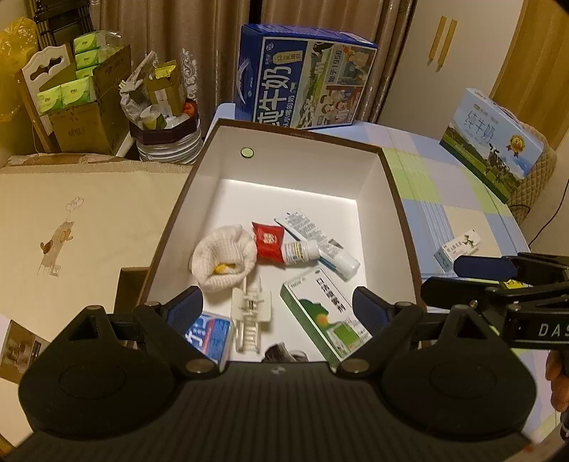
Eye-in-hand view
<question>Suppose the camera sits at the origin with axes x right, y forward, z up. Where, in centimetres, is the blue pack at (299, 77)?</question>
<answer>(4.0, 44.4, 27.8)</answer>
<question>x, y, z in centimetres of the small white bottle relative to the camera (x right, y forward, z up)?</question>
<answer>(2.4, 32.9, -3.4)</answer>
